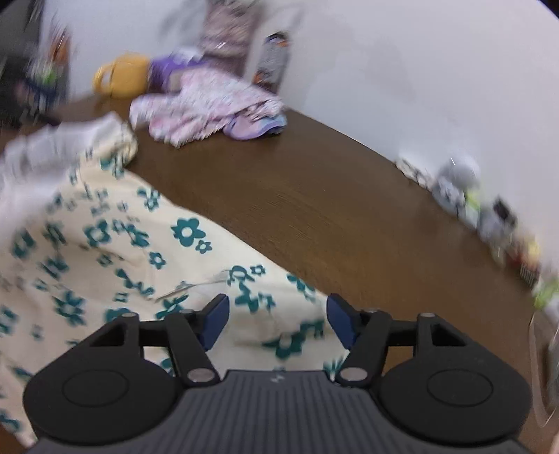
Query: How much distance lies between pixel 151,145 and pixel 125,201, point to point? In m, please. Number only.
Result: 0.141
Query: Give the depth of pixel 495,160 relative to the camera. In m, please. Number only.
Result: 0.453
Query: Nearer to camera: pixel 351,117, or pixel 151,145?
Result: pixel 151,145
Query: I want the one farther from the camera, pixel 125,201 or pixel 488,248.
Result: pixel 488,248
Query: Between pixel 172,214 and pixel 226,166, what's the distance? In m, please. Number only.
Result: 0.131
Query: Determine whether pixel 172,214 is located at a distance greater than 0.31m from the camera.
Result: No
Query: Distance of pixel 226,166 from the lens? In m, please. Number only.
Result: 0.343
